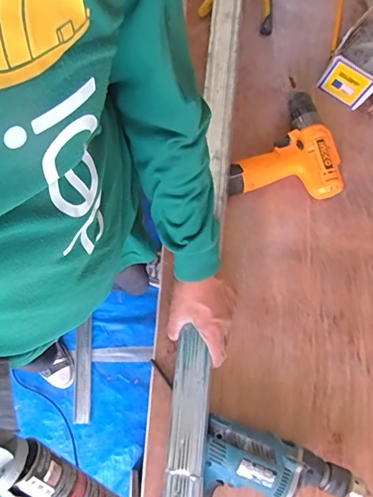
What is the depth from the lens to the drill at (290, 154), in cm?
74.0
